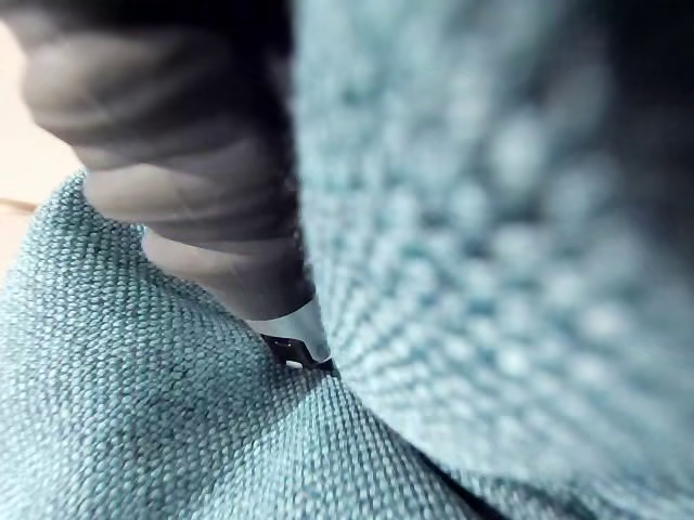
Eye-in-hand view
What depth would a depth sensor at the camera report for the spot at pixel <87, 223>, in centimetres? Estimated at 7.4 cm.
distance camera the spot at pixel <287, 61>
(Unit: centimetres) Somewhere near 3.8 cm.
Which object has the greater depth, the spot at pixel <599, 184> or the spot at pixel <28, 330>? The spot at pixel <28, 330> is further away.
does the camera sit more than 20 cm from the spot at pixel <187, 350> Nope.
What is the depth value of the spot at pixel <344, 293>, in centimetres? Maybe 6.2 cm.
